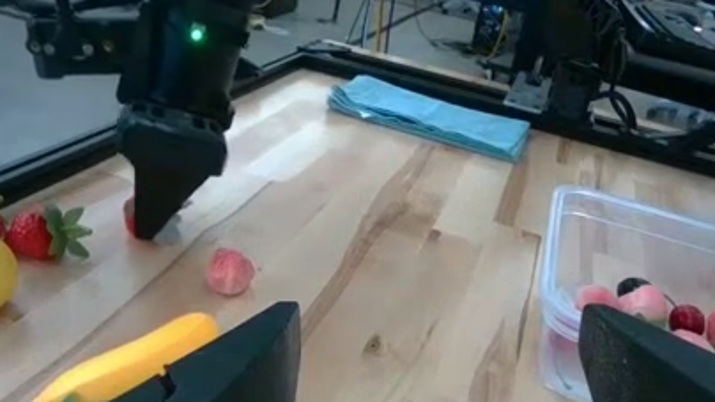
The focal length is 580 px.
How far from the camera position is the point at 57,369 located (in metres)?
0.30

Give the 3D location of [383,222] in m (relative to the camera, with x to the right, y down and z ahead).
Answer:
(0.022, 0.018, 0.473)

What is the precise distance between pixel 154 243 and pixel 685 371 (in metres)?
0.38

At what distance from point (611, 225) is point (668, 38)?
654 millimetres

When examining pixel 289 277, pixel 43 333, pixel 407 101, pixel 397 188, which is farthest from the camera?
pixel 407 101

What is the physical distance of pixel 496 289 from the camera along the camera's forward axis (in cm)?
40.6

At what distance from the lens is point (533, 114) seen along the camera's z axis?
0.74 m

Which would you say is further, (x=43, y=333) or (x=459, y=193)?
(x=459, y=193)

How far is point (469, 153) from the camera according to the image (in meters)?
0.62

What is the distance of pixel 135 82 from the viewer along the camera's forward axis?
331 mm

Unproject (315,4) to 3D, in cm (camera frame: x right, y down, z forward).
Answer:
(-29.9, -144.5, 431.6)

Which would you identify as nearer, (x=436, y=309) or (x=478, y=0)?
(x=436, y=309)

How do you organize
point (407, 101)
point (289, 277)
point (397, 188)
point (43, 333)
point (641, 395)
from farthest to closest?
point (407, 101) > point (397, 188) > point (289, 277) > point (43, 333) > point (641, 395)

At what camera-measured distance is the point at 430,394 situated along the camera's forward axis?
310 mm

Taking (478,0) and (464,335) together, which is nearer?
(464,335)

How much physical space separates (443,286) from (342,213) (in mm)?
115

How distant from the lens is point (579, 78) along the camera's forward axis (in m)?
0.70

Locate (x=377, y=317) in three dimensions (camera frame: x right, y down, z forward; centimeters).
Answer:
(1.4, 7.5, 36.5)

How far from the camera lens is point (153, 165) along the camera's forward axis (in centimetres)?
34.2

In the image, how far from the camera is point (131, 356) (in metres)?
0.27

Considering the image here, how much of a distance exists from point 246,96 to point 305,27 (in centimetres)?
328.4

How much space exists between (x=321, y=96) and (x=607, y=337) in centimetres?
64.4

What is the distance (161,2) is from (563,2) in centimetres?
48.0
